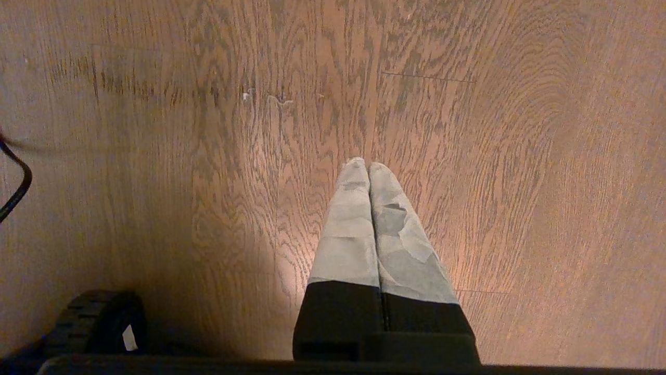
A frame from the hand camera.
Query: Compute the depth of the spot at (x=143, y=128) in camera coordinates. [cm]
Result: 47.0
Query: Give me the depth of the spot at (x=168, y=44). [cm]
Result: 43.8
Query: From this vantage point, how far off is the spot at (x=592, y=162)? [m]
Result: 0.492
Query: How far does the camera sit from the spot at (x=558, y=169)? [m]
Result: 0.495
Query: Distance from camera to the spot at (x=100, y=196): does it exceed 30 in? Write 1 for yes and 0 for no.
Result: 0
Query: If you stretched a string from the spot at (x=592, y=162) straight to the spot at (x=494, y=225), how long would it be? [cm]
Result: 16.7
